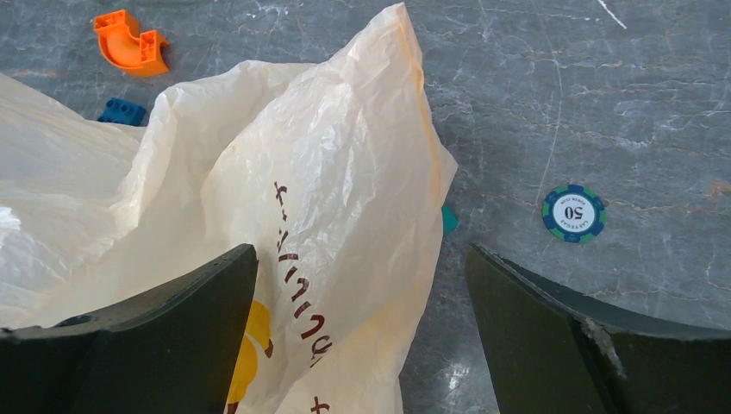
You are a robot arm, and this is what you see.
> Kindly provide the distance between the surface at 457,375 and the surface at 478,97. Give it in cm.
Approximately 20.0 cm.
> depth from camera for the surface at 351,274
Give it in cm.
It's 13.7 cm away.
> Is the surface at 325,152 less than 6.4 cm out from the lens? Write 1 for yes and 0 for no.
0
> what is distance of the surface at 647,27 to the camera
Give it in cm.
Maybe 27.6 cm.
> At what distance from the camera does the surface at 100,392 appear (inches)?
Looks like 2.5 in.
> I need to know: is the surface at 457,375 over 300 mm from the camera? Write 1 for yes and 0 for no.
0
